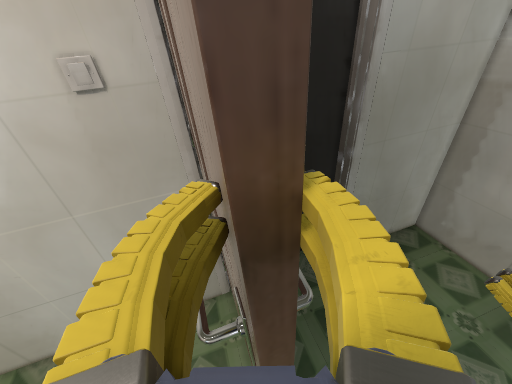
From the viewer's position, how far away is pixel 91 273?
39.76 inches

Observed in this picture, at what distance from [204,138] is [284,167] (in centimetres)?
8.4

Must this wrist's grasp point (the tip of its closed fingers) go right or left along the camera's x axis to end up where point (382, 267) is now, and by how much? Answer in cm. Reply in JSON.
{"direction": "right", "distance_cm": 3.9}

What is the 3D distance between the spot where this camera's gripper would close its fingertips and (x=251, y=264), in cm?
3.6

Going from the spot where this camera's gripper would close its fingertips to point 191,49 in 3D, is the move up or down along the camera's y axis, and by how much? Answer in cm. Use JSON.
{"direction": "up", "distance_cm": 7.2}

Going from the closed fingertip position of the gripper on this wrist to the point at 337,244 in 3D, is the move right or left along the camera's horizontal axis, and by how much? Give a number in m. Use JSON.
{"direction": "right", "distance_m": 0.030}

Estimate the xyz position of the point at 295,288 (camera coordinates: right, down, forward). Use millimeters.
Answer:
(30, 73, 165)

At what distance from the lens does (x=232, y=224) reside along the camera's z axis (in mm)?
117

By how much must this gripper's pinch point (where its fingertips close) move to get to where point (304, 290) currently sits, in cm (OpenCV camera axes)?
(7.0, 13.3, 17.4)

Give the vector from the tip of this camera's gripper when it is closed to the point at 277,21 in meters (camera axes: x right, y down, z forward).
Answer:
(0.006, -0.067, -0.074)

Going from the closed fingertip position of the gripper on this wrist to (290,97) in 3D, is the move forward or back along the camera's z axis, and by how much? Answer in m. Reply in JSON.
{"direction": "back", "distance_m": 0.060}

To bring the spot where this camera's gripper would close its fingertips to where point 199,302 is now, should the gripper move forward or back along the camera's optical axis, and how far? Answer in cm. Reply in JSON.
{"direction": "back", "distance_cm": 3.6}

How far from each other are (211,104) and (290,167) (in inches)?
1.81

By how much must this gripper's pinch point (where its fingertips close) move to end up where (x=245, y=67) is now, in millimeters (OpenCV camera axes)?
(-5, -54, -70)

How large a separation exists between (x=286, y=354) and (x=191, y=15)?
28.2 cm

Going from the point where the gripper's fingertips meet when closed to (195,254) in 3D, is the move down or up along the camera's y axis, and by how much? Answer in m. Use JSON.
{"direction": "down", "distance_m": 0.025}

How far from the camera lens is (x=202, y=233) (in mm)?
140

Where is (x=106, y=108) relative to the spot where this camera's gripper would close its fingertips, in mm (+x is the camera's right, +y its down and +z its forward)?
(-481, -279, 559)

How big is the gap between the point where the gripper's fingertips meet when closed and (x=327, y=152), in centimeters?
119.5

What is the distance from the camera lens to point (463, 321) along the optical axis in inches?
46.55
